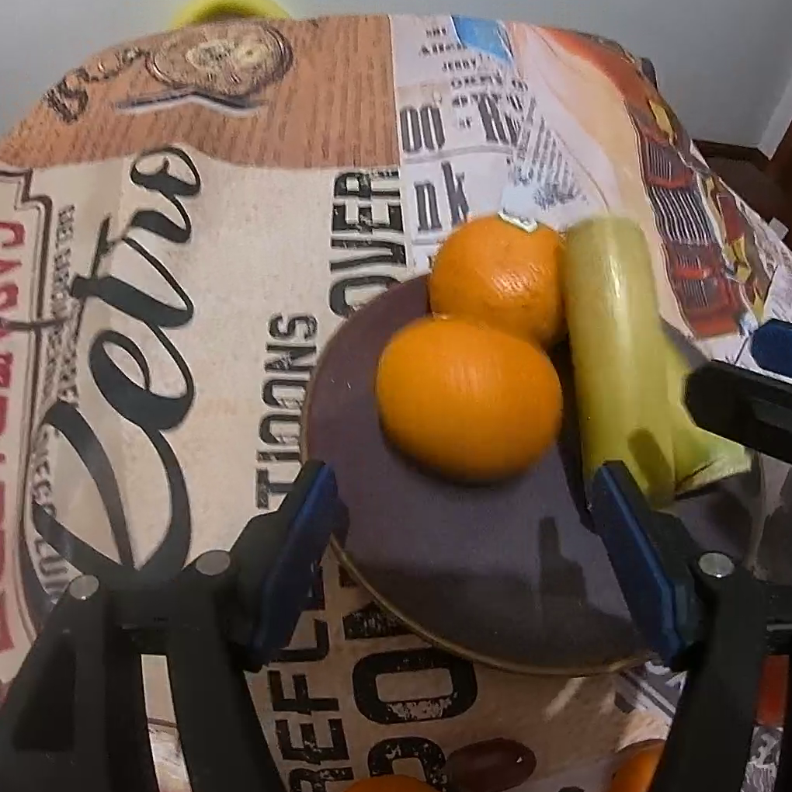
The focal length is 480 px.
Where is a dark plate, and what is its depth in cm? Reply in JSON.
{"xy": [502, 572], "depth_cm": 15.1}
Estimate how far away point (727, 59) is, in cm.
133.3
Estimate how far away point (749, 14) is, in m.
1.17
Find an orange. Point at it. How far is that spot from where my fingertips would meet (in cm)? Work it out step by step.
Where the fingertips would meet: pixel (466, 470), depth ≈ 13.1 cm
Orange: pixel (467, 397), depth ≈ 14.3 cm
Ahead = object depth - fingertip depth = 14.3 - 13.1 = 1.2 cm
Right of the fingertips ≈ 0.0 cm
Down from the fingertips ≈ -1.9 cm
Distance = √(ahead² + right² + down²) = √(1.2² + 0.0² + (-1.9)²) = 2.2 cm
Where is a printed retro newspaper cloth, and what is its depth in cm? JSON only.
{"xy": [79, 369], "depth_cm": 15.7}
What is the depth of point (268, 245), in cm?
23.9
